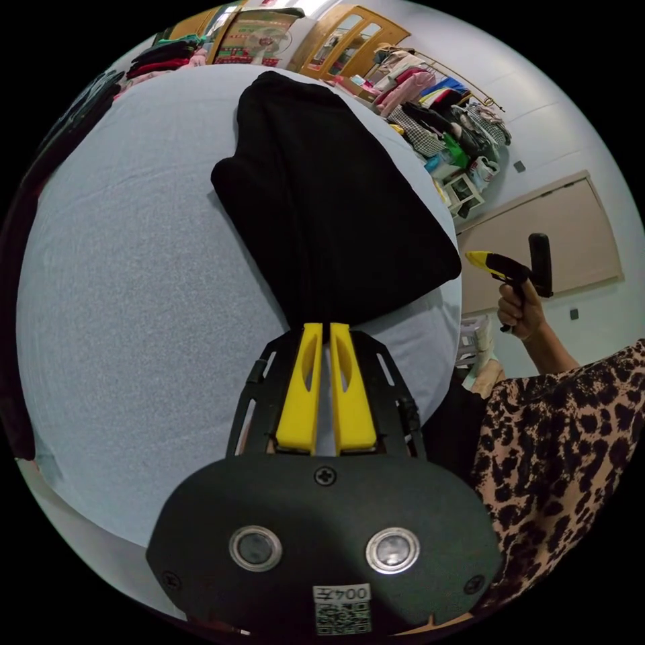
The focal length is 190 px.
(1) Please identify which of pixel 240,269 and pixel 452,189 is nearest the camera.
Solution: pixel 240,269
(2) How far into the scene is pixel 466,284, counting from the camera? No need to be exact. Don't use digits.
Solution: one hundred seventy-seven centimetres
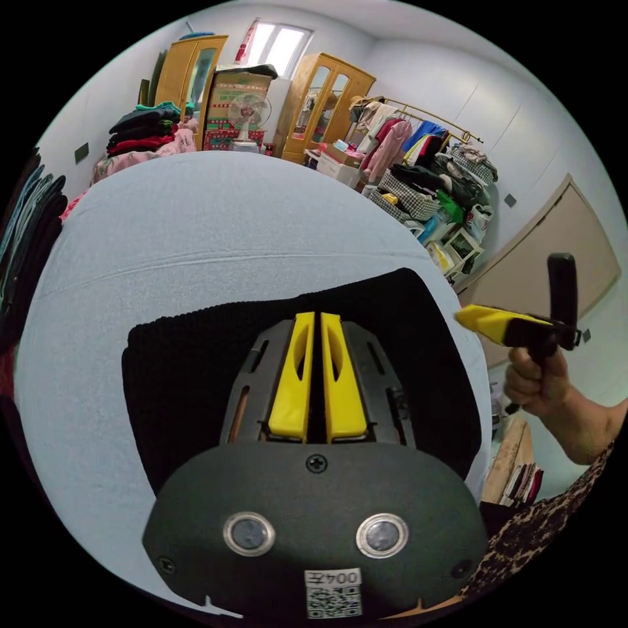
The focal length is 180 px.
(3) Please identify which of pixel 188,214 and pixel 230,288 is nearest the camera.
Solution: pixel 230,288
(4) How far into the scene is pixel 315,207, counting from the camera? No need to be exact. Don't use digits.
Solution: thirty-eight centimetres
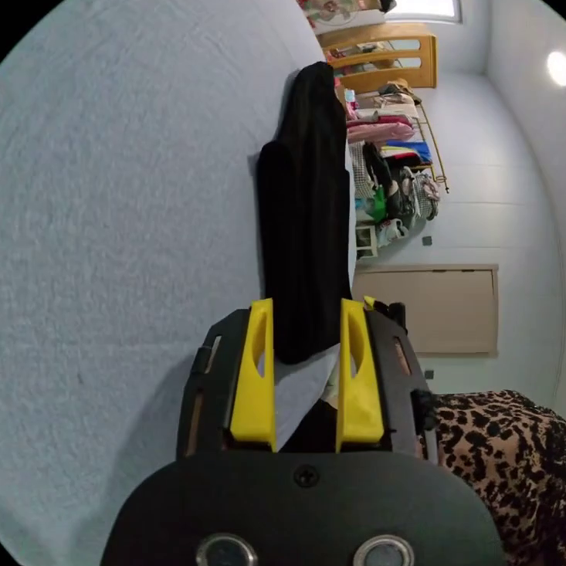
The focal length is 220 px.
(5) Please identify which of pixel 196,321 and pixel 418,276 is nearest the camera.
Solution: pixel 196,321
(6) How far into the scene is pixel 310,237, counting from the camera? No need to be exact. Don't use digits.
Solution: thirty-three centimetres
